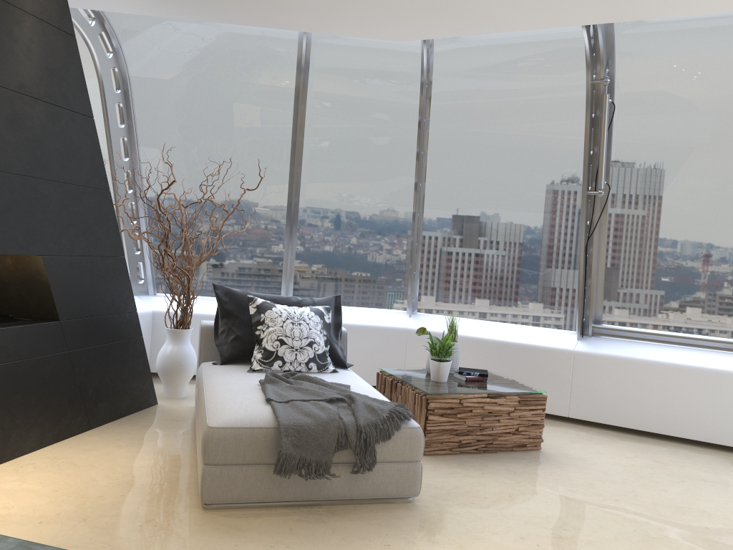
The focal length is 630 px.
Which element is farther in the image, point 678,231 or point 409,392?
point 678,231

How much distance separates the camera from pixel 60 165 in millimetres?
3755

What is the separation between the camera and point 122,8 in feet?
14.7

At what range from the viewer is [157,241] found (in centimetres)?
620

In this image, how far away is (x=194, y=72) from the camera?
569 centimetres

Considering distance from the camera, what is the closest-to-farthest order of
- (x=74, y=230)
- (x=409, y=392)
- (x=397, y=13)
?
(x=74, y=230) → (x=397, y=13) → (x=409, y=392)

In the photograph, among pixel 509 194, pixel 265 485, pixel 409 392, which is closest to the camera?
pixel 265 485

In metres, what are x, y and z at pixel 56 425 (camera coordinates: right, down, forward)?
(-1.91, 0.93, 3.90)

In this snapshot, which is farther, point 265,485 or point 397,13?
point 397,13

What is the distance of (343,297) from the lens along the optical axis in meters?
6.52

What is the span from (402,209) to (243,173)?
5.16 ft

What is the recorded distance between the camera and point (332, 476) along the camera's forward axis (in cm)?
316

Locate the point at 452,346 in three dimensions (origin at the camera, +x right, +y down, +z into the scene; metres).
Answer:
(0.63, 0.53, 4.66)

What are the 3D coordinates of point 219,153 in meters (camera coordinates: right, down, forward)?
(-1.38, -1.14, 5.96)

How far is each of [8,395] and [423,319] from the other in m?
3.75

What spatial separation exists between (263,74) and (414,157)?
158cm

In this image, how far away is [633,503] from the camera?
3657 mm

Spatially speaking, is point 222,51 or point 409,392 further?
point 222,51

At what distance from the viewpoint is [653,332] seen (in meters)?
5.40

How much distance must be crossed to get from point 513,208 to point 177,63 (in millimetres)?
3293

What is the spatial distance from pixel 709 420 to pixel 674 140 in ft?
7.29

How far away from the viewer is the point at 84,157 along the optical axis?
3.95 meters

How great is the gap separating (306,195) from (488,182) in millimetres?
1731
